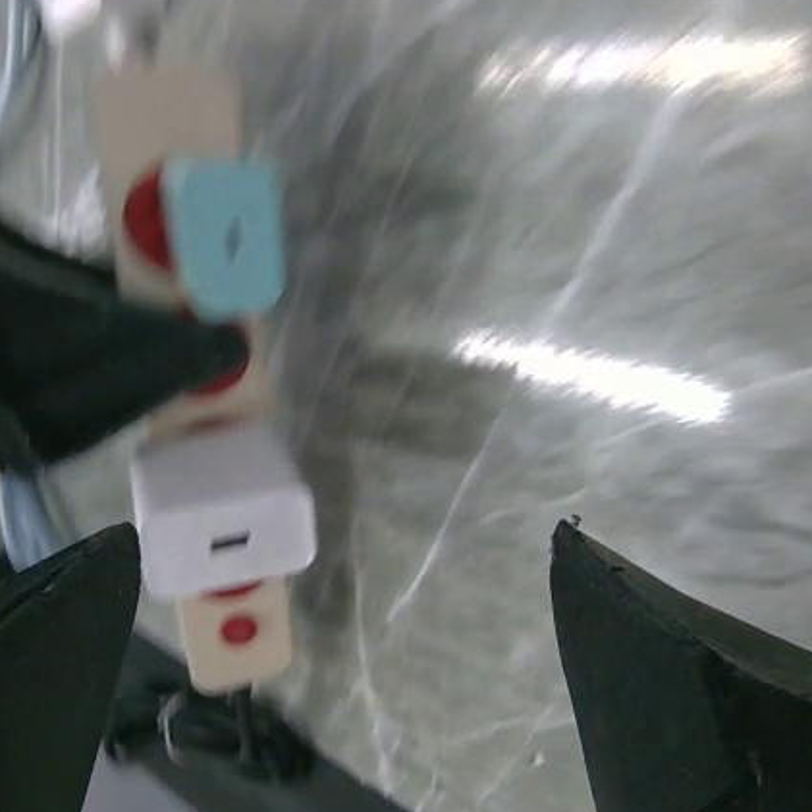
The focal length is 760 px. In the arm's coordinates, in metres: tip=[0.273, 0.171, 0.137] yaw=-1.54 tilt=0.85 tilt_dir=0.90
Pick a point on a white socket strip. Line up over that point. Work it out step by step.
White socket strip: pixel (157, 112)
Going straight down, the gripper lands at: (622, 394)
Offset right in the picture ≈ -0.126 m
Offset up in the picture ≈ 0.084 m
Picture right, in the arm's axes = (cos(yaw), sin(yaw)) = (cos(-1.54), sin(-1.54)) = (0.031, -1.000)
Picture up, in the arm's axes = (-sin(yaw), cos(yaw)) = (1.000, 0.031)
Move = offset right * picture right + offset up * picture up = -0.126 * (0.031, -1.000) + 0.084 * (1.000, 0.031) = (0.080, 0.129) m
Target = tip + move = (0.273, 0.171) + (0.080, 0.129) = (0.353, 0.300) m
Distance to move = sqrt(0.080^2 + 0.129^2) = 0.152 m
Lined up before moving (within 0.02 m)? 0.152 >= 0.02, so no
